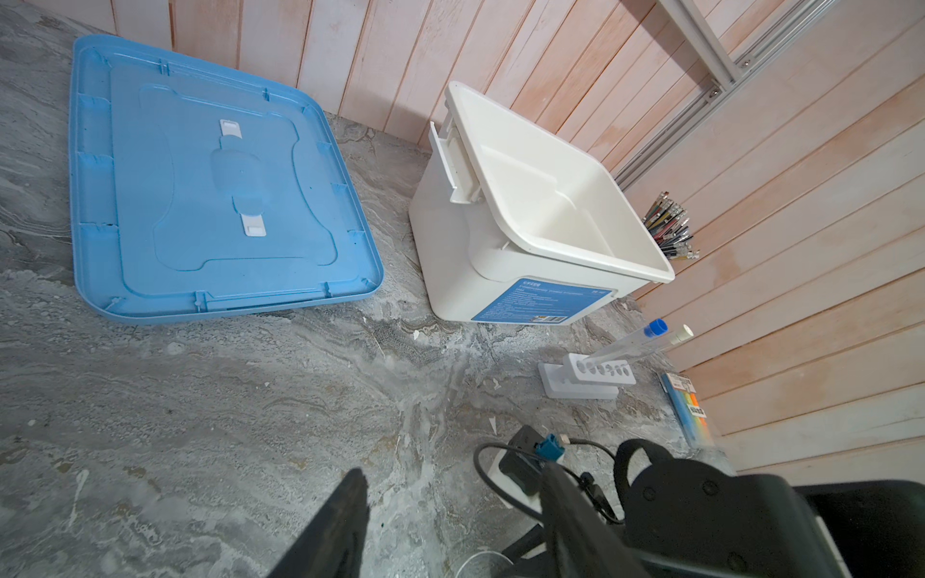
Question: How far forward along the approach axis does the blue-capped tube near column 630, row 340 sit relative to the gripper's fingertips?
A. 12 centimeters B. 25 centimeters C. 6 centimeters
Answer: B. 25 centimeters

Question: Which way is the blue-capped tube near column 630, row 340, left or right of the gripper jaws?
A. left B. right
Answer: B. right

